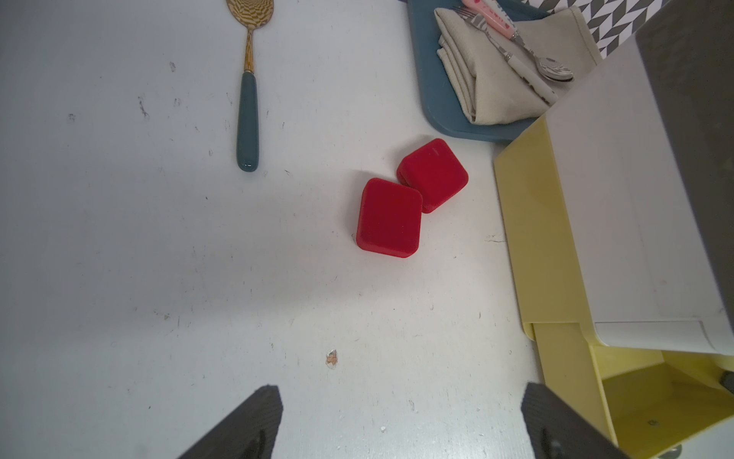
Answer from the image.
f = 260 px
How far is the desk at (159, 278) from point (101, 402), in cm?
The distance is about 7.6 cm.

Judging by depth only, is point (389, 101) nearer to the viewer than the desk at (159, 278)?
no

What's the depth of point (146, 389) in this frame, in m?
0.172 m from the camera.

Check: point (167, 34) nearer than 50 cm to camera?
yes

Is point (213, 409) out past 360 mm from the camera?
no

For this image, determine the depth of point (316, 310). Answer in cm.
It's 21.5 cm away.

